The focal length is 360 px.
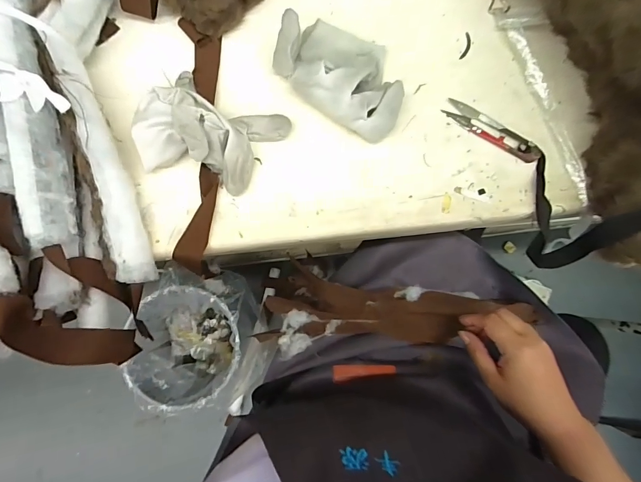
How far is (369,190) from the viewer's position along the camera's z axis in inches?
13.81

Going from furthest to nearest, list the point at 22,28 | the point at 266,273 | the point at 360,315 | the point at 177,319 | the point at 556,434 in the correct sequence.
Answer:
the point at 266,273
the point at 177,319
the point at 360,315
the point at 556,434
the point at 22,28

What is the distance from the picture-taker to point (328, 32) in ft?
1.19

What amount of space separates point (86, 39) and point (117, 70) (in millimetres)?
37

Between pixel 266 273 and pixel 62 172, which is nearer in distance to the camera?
pixel 62 172

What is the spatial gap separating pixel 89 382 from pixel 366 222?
1.18 meters

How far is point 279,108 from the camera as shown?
1.220 ft

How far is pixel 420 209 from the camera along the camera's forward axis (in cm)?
35.2

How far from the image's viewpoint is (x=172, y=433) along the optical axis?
110.2cm

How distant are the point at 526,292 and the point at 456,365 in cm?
17.7

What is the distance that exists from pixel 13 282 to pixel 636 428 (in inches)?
58.40

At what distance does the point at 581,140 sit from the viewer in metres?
0.35

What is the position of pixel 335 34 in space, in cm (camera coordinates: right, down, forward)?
(1.5, -20.5, 36.3)

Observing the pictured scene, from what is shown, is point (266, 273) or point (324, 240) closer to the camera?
point (324, 240)

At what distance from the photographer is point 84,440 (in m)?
1.13

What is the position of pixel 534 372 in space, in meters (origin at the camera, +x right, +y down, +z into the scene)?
(0.204, 0.125, 0.348)

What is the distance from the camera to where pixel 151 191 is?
1.185 ft

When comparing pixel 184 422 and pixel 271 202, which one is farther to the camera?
pixel 184 422

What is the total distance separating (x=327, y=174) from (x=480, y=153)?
5.93 inches

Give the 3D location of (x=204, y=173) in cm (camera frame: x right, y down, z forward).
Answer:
(-11.2, -6.5, 35.3)

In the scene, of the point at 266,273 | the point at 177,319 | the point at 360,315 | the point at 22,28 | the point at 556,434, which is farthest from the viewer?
the point at 266,273

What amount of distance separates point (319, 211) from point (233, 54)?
190 millimetres

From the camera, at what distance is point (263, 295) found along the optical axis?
1.07m
